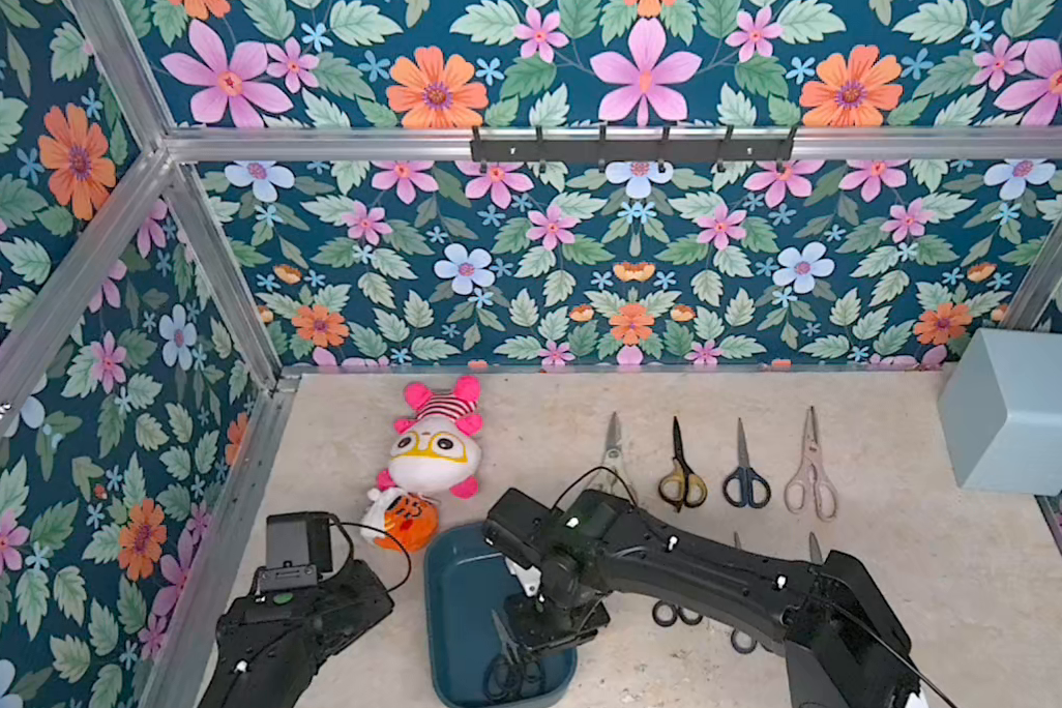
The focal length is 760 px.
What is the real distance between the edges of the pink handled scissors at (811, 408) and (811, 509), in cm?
17.4
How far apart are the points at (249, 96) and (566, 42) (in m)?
0.394
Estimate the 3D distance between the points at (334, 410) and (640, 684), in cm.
63.7
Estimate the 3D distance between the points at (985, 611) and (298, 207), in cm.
105.5
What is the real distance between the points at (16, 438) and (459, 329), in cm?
61.4
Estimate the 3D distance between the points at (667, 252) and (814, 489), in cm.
40.3
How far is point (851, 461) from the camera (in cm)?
111.7
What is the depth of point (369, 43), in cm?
87.9
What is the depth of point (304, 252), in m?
1.097
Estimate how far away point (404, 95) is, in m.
0.919
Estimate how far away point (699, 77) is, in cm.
90.5
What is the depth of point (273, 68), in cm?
89.3
